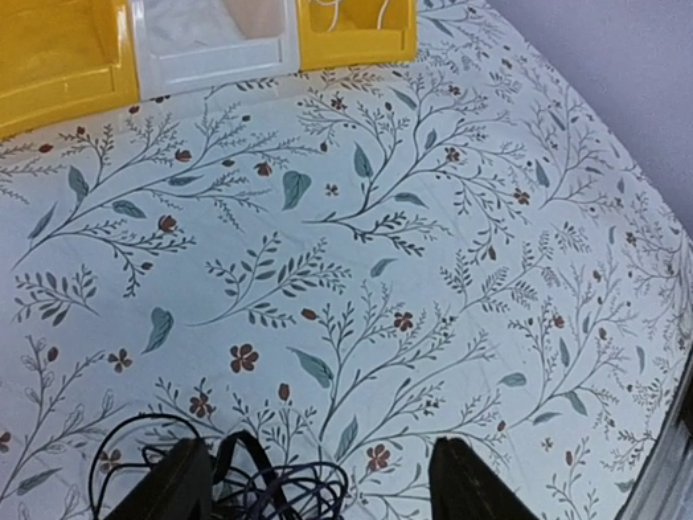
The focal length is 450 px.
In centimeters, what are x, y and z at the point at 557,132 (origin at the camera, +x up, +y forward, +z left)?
(13.8, 45.4, -23.8)

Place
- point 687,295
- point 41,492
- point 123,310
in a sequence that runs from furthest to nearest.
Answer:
1. point 687,295
2. point 123,310
3. point 41,492

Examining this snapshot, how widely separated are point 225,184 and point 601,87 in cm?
55.0

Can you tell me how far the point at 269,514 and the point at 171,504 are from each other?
0.148m

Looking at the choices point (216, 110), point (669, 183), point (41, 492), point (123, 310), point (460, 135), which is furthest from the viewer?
point (669, 183)

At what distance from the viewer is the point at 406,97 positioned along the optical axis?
0.386m

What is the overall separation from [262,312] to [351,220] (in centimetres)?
9.2

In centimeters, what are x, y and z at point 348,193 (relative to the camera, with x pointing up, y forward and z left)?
(4.6, 31.5, -0.1)

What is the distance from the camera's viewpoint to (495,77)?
458mm

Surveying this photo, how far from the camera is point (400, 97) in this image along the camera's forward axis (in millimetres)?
382

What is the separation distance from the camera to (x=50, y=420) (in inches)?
7.46

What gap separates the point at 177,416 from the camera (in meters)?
0.216

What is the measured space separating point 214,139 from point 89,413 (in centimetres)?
19.6

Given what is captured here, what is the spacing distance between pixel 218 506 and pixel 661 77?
66.5 cm

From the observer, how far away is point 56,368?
0.659ft

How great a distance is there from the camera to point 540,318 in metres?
0.330

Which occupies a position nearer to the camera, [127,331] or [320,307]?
[127,331]

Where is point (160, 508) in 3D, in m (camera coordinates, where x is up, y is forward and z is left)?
(-0.045, 0.068, 0.032)

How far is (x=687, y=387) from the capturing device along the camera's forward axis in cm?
36.7

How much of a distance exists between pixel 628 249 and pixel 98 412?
19.12 inches

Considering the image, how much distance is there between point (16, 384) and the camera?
0.619 feet

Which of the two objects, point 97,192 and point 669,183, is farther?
point 669,183
